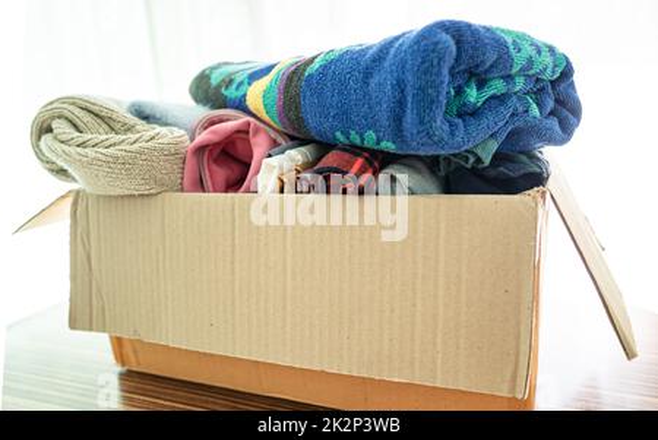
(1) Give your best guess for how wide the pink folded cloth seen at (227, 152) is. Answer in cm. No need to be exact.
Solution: about 10 centimeters
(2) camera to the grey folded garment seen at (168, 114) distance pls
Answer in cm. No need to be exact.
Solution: about 76 centimeters
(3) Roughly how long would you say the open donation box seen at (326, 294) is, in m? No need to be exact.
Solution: about 0.54 meters
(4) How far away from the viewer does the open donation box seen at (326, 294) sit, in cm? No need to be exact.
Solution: about 61 centimeters
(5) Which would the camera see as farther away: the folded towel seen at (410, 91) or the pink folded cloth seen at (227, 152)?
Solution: the pink folded cloth
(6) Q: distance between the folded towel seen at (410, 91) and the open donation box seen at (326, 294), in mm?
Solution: about 189 millimeters
